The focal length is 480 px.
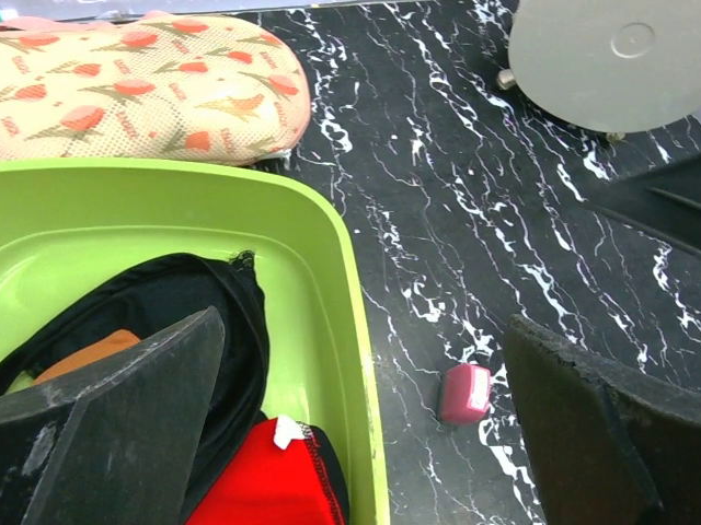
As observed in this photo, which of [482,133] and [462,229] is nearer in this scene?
[462,229]

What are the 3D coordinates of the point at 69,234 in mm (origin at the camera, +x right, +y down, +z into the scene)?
(-211, -21, 361)

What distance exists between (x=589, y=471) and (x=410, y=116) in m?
0.474

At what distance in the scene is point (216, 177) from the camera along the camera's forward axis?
13.42 inches

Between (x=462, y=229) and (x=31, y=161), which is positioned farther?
(x=462, y=229)

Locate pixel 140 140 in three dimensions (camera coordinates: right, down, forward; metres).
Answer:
(-0.159, -0.093, 0.366)

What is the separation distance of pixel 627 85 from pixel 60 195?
0.537 m

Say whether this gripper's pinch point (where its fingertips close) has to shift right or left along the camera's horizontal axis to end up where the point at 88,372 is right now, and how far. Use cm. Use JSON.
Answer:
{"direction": "left", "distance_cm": 5.7}

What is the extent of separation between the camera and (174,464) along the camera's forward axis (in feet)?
0.377

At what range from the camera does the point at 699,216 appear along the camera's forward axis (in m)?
0.244

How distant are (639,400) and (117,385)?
0.307 ft

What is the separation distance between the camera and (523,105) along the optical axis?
57.1 centimetres

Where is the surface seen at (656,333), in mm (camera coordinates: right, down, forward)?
(317, 73, 474)

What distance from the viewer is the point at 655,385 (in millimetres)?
86

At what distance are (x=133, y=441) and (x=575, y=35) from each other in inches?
20.83

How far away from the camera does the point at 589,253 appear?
49.8 centimetres

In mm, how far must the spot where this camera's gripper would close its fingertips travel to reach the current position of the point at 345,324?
185

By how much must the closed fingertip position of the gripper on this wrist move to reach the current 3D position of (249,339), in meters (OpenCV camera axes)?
(-0.067, 0.029, 0.153)

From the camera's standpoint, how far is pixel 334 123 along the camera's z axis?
19.21 inches

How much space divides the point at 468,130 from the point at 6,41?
0.436 meters

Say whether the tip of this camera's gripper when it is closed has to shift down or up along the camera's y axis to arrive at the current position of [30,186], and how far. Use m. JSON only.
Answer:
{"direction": "up", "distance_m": 0.070}

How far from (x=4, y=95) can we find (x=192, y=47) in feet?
0.481

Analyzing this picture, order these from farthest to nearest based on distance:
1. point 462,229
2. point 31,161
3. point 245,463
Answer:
point 462,229 > point 31,161 > point 245,463

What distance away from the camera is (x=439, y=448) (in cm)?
37.4

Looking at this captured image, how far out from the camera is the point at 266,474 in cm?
28.6

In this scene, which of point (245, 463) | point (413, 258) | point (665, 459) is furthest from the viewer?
point (413, 258)

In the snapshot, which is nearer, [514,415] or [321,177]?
[514,415]
